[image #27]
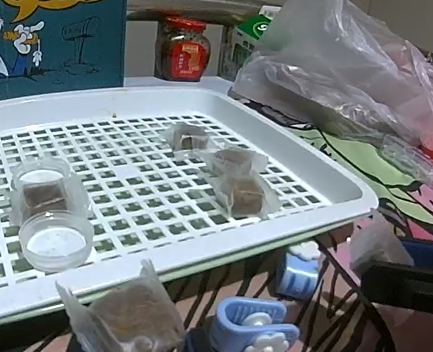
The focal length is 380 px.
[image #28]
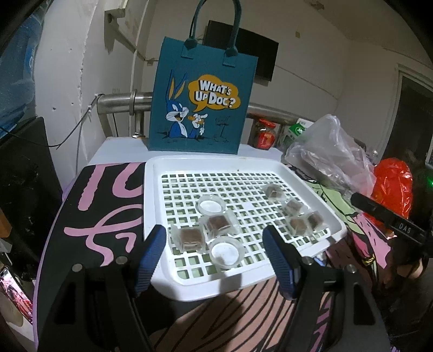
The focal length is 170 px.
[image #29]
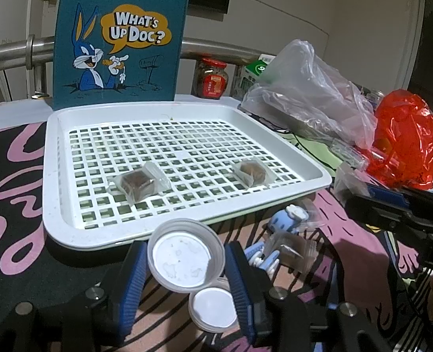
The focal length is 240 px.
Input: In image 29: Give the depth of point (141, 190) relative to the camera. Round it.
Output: 0.21 m
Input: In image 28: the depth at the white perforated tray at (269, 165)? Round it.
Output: 0.40 m
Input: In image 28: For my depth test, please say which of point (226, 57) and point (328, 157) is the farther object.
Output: point (328, 157)
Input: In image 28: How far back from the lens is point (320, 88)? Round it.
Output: 1.77 m
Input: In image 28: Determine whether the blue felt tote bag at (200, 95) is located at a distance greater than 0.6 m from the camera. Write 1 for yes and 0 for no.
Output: 0
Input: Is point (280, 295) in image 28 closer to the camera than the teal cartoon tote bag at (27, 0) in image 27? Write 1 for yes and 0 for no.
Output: 1
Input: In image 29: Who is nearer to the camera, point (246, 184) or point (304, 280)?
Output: point (304, 280)
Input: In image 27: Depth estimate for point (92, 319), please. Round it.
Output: 0.11 m
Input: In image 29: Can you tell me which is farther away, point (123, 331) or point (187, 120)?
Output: point (187, 120)
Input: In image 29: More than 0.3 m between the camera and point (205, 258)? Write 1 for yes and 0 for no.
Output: 0
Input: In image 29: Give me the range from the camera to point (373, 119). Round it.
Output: 0.42 m
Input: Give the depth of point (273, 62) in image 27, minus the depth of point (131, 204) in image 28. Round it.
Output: 0.29 m
